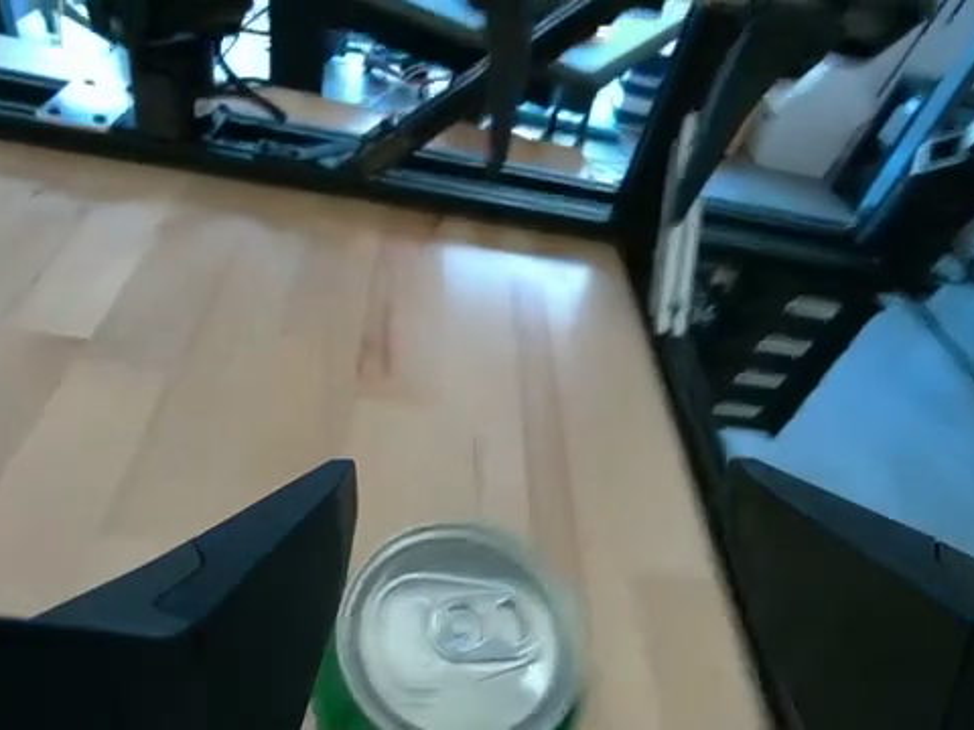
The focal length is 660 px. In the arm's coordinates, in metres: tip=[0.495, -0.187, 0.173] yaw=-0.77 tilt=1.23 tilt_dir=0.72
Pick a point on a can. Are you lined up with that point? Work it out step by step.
Can: at (451, 658)
Where the gripper would land if lowered vertically: (465, 640)
Gap right in the image ≈ -0.003 m
Gap up in the image ≈ -0.004 m
Image right, in the arm's axes = (cos(yaw), sin(yaw)) = (cos(-0.77), sin(-0.77)) = (0.718, -0.696)
Image up, in the arm's axes = (-sin(yaw), cos(yaw)) = (0.696, 0.718)
Move = gap right × image right + gap up × image up = -0.003 × (0.718, -0.696) + (-0.004) × (0.696, 0.718) = (-0.005, -0.001) m
New position = tip + move = (0.495, -0.187) + (-0.005, -0.001) = (0.490, -0.188) m
Distance to move = √((-0.005)² + (-0.001)²) = 0.005 m
Lined up (within 0.02 m)? 0.005 < 0.02, so yes
